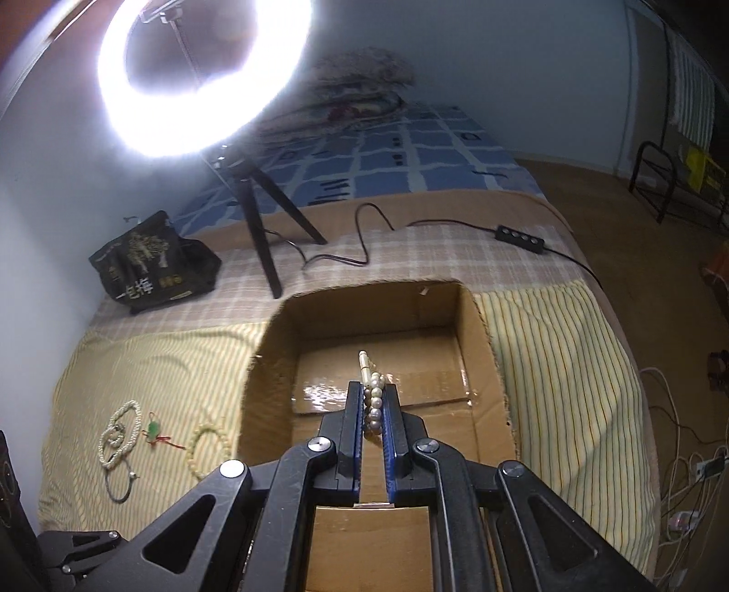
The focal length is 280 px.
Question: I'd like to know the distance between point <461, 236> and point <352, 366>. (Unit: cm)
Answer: about 23 centimetres

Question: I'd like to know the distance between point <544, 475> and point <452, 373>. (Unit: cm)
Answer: about 12 centimetres

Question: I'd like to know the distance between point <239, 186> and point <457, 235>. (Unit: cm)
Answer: about 29 centimetres

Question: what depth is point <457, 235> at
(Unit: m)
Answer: about 0.36 metres

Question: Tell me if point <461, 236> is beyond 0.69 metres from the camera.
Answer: nope

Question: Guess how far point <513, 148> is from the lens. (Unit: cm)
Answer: about 122 centimetres

